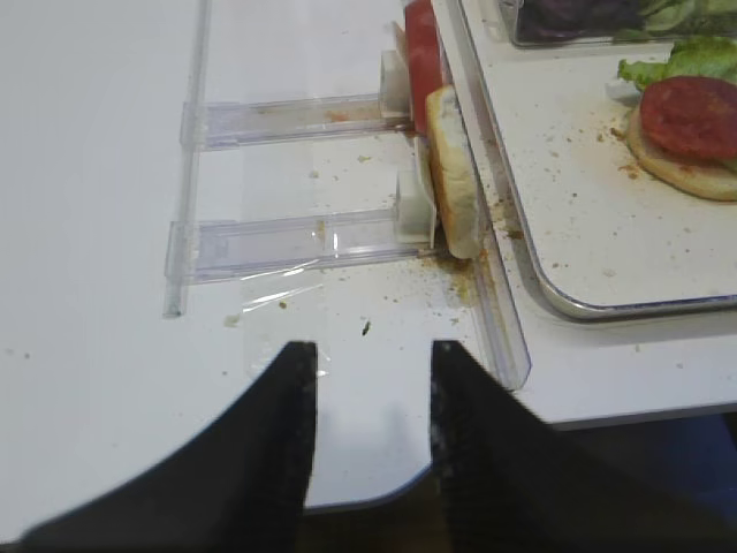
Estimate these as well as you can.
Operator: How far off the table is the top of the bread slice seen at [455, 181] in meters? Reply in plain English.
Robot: Its top is 0.085 m up.
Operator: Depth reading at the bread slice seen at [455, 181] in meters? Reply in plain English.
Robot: The depth is 0.254 m.
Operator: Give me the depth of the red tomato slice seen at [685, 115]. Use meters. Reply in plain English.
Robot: 0.334 m from the camera.
